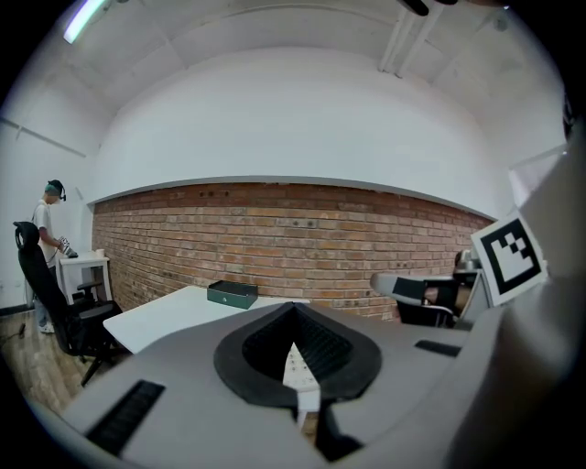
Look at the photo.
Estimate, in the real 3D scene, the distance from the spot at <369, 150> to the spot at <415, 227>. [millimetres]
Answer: My estimate is 620 mm.
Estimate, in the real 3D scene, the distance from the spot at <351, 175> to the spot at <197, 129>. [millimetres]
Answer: My estimate is 1045 mm.
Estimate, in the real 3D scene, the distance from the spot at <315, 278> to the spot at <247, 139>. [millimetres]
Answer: My estimate is 901 mm.
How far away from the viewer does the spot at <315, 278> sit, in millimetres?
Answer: Maybe 788 mm.
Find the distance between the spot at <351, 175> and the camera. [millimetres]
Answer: About 672 mm.
